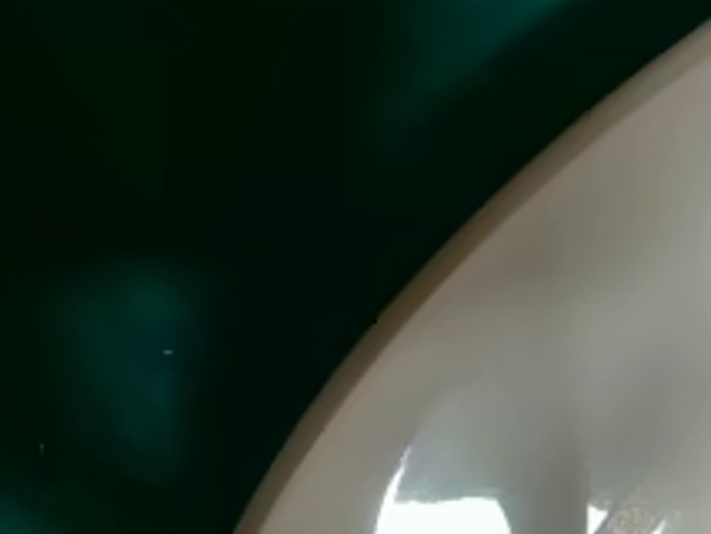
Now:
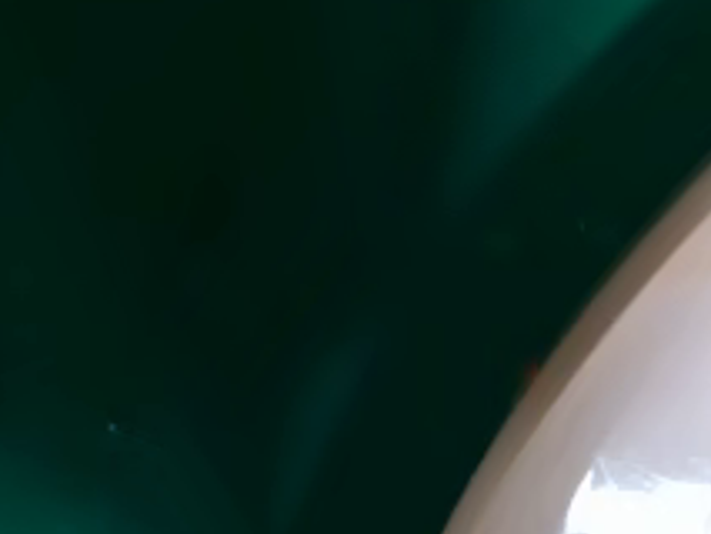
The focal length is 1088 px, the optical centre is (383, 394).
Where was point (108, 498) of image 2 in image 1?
[38, 509]
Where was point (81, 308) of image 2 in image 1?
[11, 347]
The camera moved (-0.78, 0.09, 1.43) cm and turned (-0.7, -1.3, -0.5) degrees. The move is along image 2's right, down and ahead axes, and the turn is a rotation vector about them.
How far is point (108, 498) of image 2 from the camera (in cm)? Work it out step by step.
Match in image 1: (38, 509)
Lens distortion: small
Without the rotation = (38, 509) rotated by (0.7, 1.3, 0.5) degrees = (64, 492)
Shift in x = 64 - 108 = -44 px
Pixels from centre = 64 - 383 = -319 px
Depth = (focal length × move right - pixels from centre × move ahead) / shift = (1088 × (-0.78) - (-319) × 1.43) / (-44) = (-848.64 - (-456.17)) / (-44) = -392.47 / (-44) = 8.9 cm
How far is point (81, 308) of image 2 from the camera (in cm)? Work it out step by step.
Match in image 1: (11, 347)
Lens distortion: small
Without the rotation = (11, 347) rotated by (0.7, 1.3, 0.5) degrees = (39, 331)
Shift in x = 39 - 81 = -42 px
Pixels from centre = 39 - 383 = -344 px
Depth = (focal length × move right - pixels from centre × move ahead) / shift = (1088 × (-0.78) - (-344) × 1.43) / (-42) = (-848.64 - (-491.92)) / (-42) = -356.72 / (-42) = 8.5 cm
